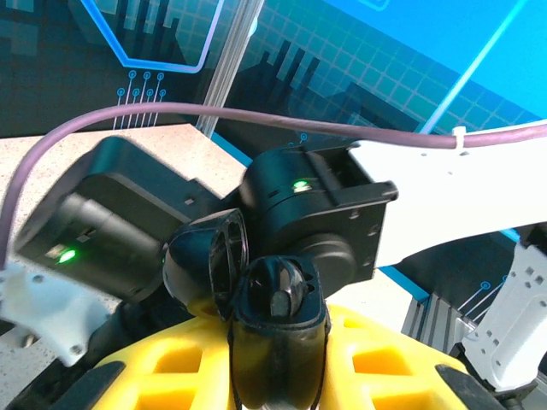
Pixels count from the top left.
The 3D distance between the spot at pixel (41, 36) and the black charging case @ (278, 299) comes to 64 cm.
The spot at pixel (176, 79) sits 78 cm from the camera.
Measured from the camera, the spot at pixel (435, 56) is 64 cm away.
